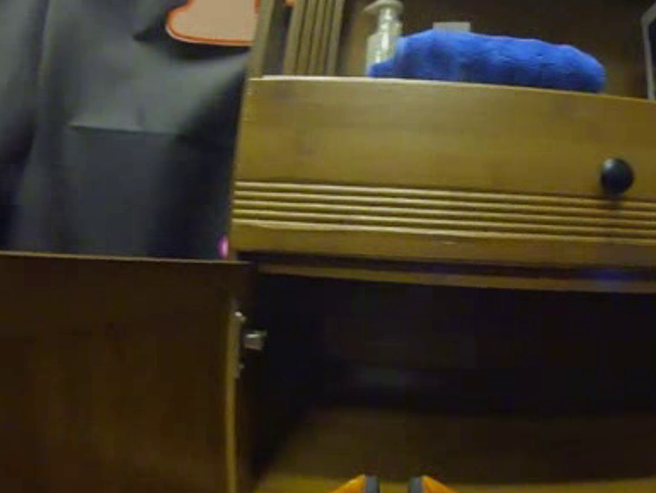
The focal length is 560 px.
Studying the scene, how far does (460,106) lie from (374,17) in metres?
0.36

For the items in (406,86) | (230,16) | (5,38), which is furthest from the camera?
(230,16)

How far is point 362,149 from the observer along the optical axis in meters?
0.38

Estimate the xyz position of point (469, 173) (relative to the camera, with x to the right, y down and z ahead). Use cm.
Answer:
(9.7, -5.7, 36.2)

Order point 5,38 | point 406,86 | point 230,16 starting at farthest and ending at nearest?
point 230,16, point 5,38, point 406,86

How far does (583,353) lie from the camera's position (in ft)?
2.15

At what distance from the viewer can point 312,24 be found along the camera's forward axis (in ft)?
1.98

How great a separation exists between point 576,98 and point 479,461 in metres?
0.39

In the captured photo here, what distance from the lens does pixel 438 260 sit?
1.201 ft

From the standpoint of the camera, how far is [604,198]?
34.4cm

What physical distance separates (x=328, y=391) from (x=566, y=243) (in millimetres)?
464

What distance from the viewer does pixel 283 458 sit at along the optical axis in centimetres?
49.0

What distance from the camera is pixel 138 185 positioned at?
2.404ft

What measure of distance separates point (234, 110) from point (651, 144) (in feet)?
1.96

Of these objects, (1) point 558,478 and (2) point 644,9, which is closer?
(1) point 558,478

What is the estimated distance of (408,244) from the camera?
0.37 metres

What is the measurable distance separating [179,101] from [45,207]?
0.26 m

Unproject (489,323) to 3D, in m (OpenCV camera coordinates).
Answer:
(0.207, 0.115, 0.677)

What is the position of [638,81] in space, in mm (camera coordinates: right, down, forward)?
(443, -273, 663)

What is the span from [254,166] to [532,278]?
0.22 metres

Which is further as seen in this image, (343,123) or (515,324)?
(515,324)

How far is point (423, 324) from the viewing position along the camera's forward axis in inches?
27.44

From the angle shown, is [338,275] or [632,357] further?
[632,357]
